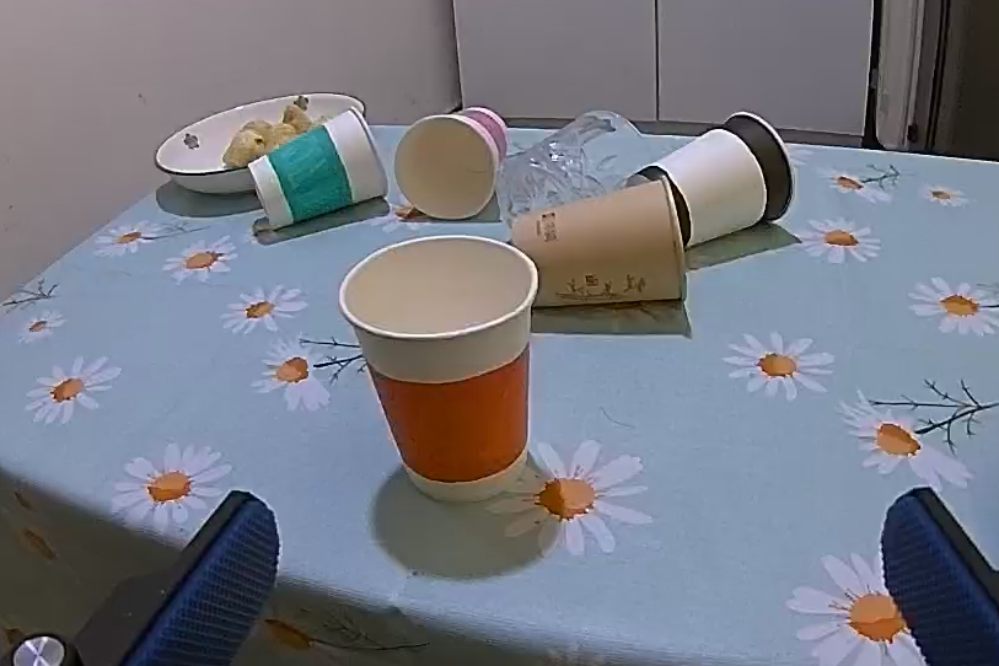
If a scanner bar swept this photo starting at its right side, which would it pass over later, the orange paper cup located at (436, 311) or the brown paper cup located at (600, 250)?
the orange paper cup
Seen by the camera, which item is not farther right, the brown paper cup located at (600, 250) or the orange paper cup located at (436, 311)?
the orange paper cup
